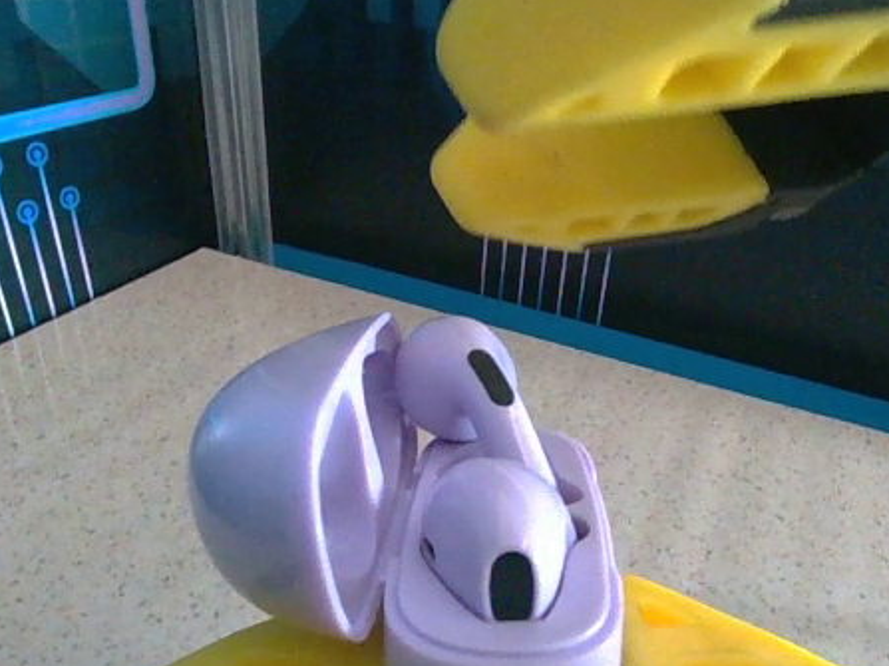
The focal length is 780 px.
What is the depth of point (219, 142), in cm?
71.1
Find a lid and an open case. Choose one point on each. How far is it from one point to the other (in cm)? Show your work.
Lid: at (283, 472), depth ≈ 6.6 cm
Open case: at (502, 661), depth ≈ 5.9 cm
Gap across the image ≈ 2.3 cm
Depth gap = 6.6 - 5.9 = 0.7 cm
Distance = sqrt(gap across the image^2 + depth gap^2) = sqrt(2.3^2 + 0.7^2) = 2.4 cm
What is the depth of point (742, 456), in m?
0.506
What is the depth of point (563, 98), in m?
0.093
